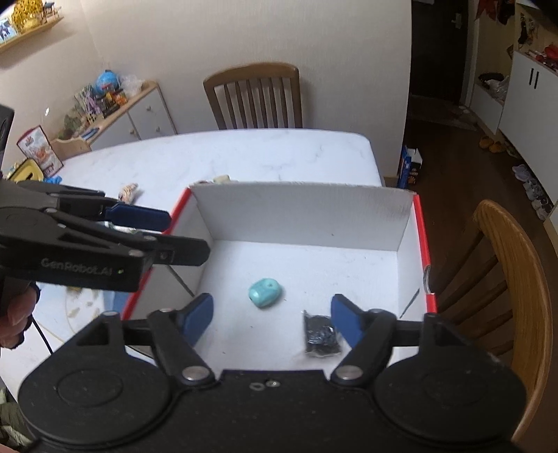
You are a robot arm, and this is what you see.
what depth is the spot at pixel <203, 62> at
Approx. 1051 millimetres

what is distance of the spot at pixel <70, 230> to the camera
Approx. 95 millimetres

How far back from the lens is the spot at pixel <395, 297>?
Approx. 296 millimetres

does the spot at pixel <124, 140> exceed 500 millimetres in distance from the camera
Yes

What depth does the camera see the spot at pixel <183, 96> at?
Approx. 1220 millimetres

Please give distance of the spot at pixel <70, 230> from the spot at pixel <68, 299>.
Approx. 424 millimetres

